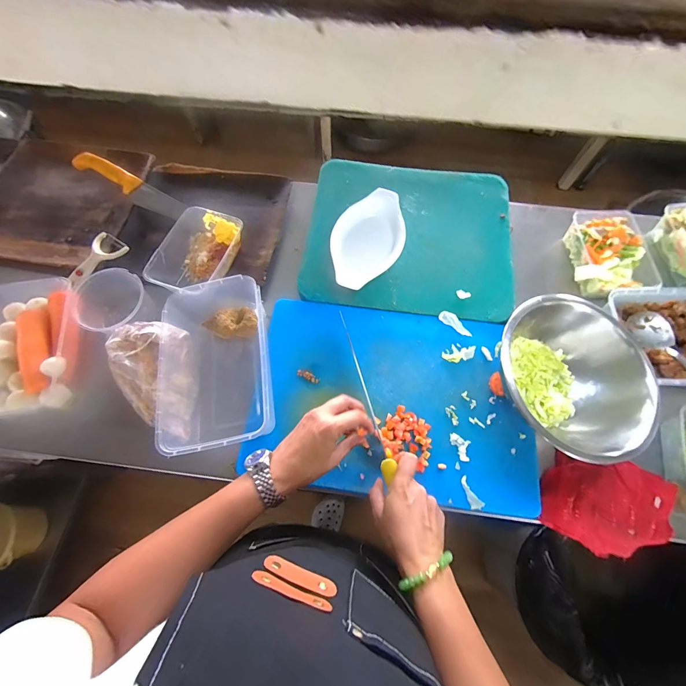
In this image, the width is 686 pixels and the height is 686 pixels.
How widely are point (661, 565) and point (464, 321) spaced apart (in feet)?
2.815

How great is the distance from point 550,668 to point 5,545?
5.349ft

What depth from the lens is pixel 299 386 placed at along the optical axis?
530 millimetres

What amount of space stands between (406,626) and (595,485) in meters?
0.387

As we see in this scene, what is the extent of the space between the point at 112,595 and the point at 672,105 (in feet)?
1.562

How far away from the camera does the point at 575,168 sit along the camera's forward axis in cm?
171.7

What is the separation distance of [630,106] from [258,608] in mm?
314

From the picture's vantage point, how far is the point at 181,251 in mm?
622

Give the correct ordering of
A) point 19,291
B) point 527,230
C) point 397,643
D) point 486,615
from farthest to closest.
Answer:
point 486,615 → point 527,230 → point 19,291 → point 397,643

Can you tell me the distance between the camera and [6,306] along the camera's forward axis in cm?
56.2

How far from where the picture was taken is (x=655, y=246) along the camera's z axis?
0.660 metres

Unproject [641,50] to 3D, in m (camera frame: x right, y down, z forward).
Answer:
(0.079, -0.077, 0.087)

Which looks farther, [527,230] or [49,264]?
[527,230]

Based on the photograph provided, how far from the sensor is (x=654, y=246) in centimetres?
66.1

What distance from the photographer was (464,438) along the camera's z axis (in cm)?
50.3

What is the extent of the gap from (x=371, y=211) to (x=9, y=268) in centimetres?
72.1

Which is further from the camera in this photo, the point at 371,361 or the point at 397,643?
the point at 371,361

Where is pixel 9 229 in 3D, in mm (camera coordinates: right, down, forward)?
(-672, -229, 660)

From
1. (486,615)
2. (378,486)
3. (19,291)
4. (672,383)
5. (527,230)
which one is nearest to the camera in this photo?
(378,486)

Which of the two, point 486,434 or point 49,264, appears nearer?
point 486,434

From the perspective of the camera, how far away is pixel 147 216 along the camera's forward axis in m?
0.651

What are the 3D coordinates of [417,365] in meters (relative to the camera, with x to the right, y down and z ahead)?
(0.126, 0.037, 0.550)

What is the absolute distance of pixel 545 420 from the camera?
50.4cm
